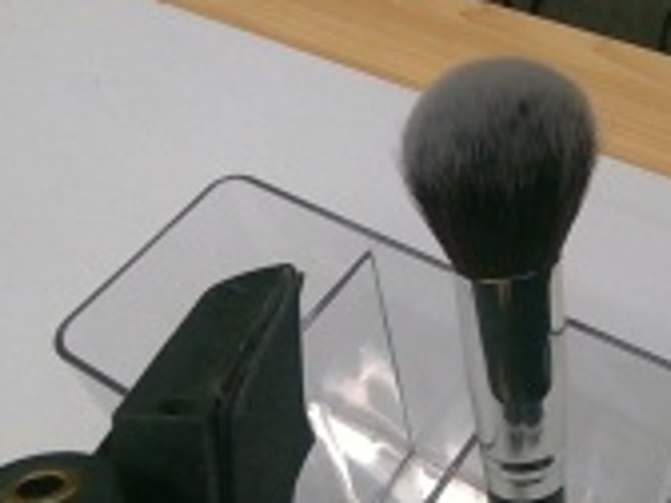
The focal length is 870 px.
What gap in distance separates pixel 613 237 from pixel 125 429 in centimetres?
27.2

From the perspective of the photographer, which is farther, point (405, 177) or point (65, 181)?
point (65, 181)

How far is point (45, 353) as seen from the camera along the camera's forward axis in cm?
32.6

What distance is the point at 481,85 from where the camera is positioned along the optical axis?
145 mm

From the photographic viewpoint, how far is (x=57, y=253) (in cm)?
35.9

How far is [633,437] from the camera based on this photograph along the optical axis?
0.187 meters

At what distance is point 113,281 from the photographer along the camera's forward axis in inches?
7.95

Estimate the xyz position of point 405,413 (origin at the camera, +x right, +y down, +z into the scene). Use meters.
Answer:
(0.021, 0.048, 0.252)

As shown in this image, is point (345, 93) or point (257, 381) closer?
point (257, 381)

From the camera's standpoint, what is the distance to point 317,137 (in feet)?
1.251

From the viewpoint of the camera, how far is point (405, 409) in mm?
250

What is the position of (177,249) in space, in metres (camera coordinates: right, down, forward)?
(-0.036, 0.000, 0.212)

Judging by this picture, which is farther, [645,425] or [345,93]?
[345,93]

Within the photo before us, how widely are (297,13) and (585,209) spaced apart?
22.1 cm

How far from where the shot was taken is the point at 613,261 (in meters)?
0.310

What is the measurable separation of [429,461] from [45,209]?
0.203 meters

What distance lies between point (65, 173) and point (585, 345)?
0.279 meters
